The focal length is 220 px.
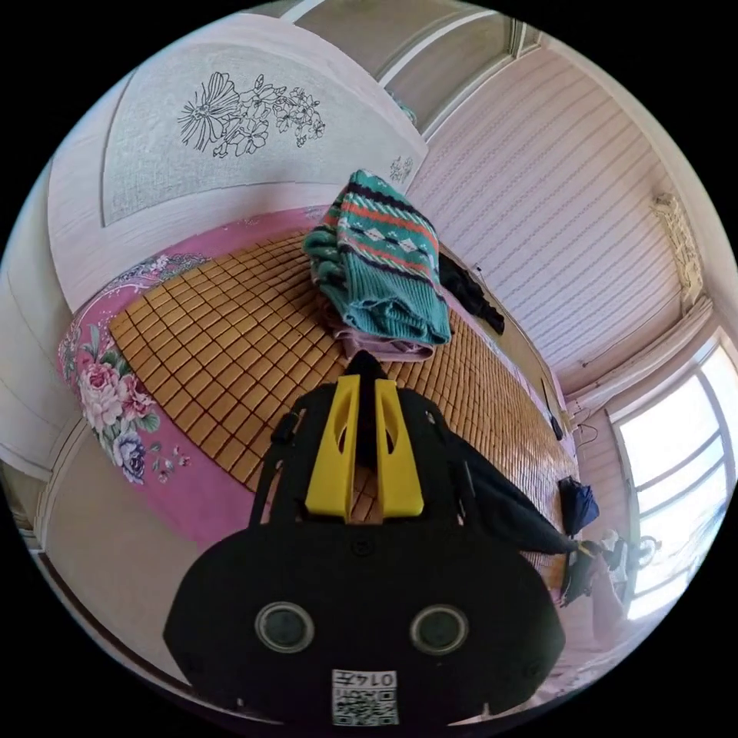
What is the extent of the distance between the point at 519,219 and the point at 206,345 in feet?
6.999

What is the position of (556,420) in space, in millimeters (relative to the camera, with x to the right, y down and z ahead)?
(1276, 302, 1165)

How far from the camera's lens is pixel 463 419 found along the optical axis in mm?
550

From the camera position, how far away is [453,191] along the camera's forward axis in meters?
1.311

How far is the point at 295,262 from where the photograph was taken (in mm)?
485

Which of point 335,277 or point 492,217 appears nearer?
point 335,277

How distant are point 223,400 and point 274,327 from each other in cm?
16.8

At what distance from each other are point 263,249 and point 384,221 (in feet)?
0.994

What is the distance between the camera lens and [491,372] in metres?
0.838

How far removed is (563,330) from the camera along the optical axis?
1607mm

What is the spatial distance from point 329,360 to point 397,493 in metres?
0.359

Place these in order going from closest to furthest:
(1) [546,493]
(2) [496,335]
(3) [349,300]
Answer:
(3) [349,300]
(1) [546,493]
(2) [496,335]

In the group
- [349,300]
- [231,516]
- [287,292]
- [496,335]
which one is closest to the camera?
[231,516]

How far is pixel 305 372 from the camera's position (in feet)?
1.193

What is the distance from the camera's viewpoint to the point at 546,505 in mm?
633

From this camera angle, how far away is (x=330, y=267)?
32.8 centimetres

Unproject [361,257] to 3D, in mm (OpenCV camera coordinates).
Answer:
(-20, -209, 348)

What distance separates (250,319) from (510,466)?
818mm

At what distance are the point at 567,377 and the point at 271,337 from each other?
284.2 centimetres

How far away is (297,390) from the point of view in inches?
13.42

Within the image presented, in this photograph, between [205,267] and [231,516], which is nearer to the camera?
[231,516]

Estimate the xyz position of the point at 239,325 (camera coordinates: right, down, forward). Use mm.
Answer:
(-232, -89, 329)

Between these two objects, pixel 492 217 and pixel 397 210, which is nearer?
pixel 397 210
